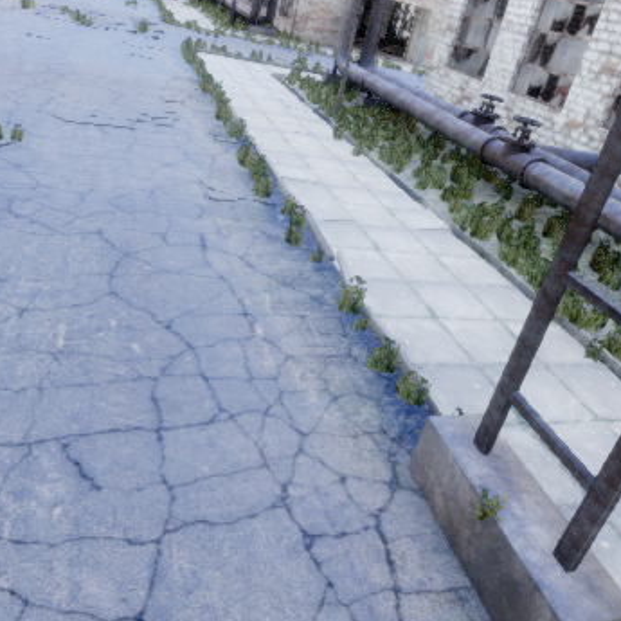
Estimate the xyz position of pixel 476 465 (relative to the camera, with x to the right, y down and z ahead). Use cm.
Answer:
(125, 114, 446)

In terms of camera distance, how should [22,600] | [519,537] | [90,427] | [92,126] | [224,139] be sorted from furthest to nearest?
[224,139]
[92,126]
[90,427]
[519,537]
[22,600]

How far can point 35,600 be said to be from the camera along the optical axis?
3535 mm

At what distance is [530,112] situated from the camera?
18.2 m

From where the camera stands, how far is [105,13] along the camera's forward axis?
1136 inches

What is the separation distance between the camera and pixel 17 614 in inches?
136

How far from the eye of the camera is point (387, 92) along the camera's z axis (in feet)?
58.7

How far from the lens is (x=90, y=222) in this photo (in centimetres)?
787

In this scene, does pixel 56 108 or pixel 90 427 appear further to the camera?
pixel 56 108

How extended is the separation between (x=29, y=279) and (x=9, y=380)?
174 centimetres

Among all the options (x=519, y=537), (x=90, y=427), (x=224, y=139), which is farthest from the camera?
(x=224, y=139)

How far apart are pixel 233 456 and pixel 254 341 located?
1705mm

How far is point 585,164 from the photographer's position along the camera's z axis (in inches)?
572

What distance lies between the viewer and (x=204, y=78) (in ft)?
56.9

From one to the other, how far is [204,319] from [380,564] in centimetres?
323

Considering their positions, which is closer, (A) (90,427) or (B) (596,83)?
(A) (90,427)

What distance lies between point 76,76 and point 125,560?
583 inches

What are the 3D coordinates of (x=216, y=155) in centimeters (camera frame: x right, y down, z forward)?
(-195, -327, 1175)

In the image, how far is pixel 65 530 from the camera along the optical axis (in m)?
3.95

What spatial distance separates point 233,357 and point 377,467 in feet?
6.03

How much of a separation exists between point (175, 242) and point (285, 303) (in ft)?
6.37

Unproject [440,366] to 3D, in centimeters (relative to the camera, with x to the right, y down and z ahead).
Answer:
(148, 61, 668)

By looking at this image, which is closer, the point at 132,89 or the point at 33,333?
the point at 33,333
